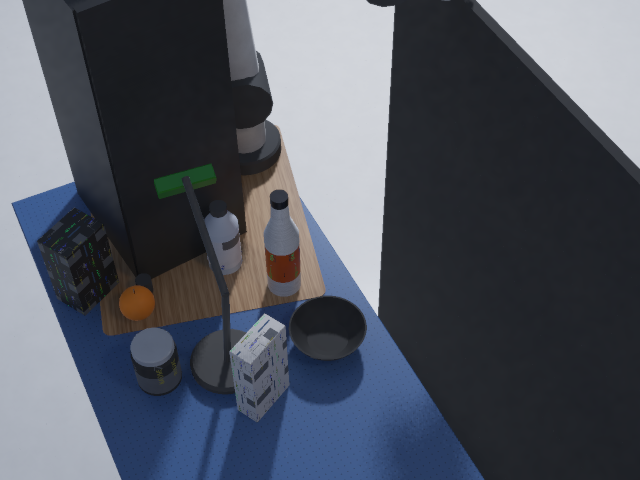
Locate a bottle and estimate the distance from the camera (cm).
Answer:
[224, 237], 174.7 cm

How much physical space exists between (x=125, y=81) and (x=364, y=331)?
22.46 inches

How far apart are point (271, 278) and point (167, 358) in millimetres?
257

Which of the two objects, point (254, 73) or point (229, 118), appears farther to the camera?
point (254, 73)

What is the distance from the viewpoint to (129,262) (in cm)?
181.1

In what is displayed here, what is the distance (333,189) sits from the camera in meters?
3.244

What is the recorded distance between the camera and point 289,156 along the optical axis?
3342 mm

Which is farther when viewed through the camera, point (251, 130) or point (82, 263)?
point (251, 130)

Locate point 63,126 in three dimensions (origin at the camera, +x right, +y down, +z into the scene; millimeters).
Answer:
(-452, -200, 1779)

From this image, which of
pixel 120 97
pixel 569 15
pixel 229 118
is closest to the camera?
pixel 120 97

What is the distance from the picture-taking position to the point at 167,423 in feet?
5.354

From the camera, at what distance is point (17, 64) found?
3.658 metres

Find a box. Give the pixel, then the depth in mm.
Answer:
[260, 367], 1536 mm

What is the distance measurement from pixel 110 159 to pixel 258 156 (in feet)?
1.446

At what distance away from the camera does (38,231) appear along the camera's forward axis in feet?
6.227

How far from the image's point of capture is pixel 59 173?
3.304 m

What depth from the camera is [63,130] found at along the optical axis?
1.796 m

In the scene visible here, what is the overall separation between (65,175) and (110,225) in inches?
61.65

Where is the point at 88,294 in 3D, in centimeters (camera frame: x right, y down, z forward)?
(-40.0, 9.4, 174.7)
